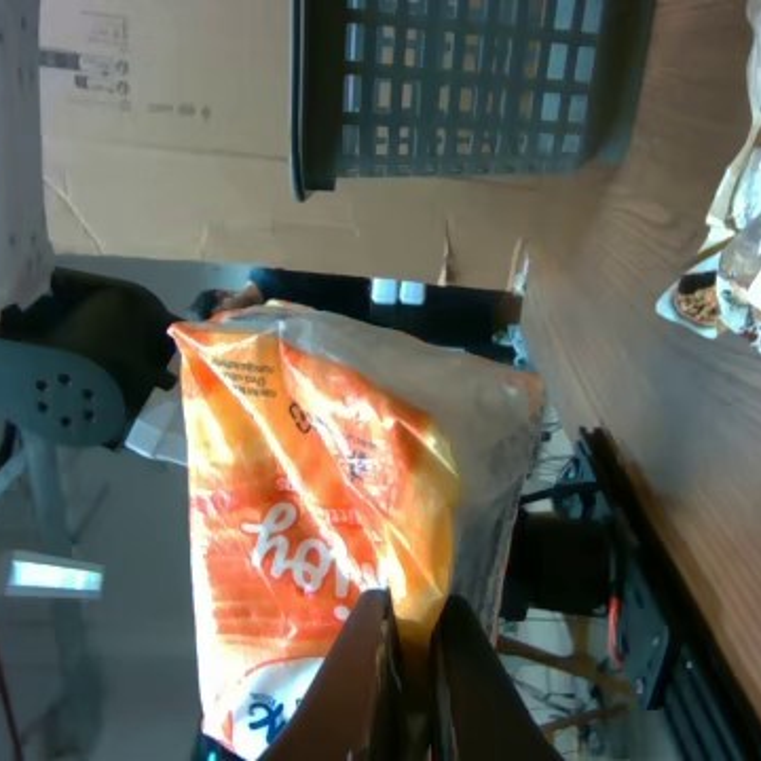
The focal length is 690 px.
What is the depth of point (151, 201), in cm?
92.6
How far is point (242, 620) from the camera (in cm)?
11.3
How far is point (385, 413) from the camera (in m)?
0.097
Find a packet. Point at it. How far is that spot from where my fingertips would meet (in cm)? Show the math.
Where the fingertips would meet: pixel (419, 629), depth ≈ 9.5 cm
Packet: pixel (364, 432), depth ≈ 9.9 cm
Ahead = object depth - fingertip depth = 9.9 - 9.5 = 0.4 cm
Right of the fingertips ≈ -0.8 cm
Down from the fingertips ≈ -2.7 cm
Distance = √(ahead² + right² + down²) = √(0.4² + (-0.8)² + (-2.7)²) = 2.8 cm
